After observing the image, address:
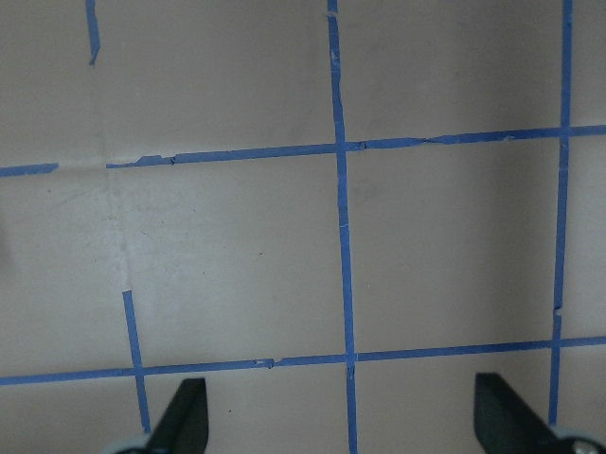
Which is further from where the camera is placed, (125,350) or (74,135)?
(125,350)

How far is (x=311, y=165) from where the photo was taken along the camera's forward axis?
47.2cm

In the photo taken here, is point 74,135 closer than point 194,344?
Yes

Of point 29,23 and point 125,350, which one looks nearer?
point 29,23

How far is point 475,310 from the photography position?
1.643ft

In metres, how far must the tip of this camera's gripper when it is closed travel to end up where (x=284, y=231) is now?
0.330

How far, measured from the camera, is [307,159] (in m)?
0.470

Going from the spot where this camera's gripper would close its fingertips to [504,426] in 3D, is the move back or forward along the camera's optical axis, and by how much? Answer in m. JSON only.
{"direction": "back", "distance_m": 0.037}

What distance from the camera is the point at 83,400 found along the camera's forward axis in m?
0.519

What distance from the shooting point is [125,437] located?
20.77 inches

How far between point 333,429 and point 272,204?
0.920ft

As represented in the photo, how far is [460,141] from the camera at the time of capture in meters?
0.468

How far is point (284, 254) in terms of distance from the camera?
0.489m

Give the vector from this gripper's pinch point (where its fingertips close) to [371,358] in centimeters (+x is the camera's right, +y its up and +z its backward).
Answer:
(6.6, -9.5, -35.1)

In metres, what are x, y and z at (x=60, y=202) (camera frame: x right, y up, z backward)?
(-0.266, 0.026, -0.478)

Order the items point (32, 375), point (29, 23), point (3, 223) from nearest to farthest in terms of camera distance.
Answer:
point (29, 23), point (3, 223), point (32, 375)

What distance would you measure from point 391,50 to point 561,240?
0.280 metres

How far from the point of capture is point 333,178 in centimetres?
47.4

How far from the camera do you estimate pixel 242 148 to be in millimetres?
468

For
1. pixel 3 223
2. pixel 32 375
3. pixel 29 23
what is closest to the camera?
pixel 29 23

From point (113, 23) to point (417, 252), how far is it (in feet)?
1.308

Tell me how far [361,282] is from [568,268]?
23.3 cm

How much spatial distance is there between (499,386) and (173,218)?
0.407m

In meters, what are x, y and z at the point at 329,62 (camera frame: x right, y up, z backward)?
(0.026, 0.169, -0.453)

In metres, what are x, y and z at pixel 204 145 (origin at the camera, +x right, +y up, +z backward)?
(-0.106, 0.087, -0.467)

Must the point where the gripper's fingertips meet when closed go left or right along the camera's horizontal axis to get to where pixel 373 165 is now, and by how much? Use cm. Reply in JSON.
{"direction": "right", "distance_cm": 6.2}
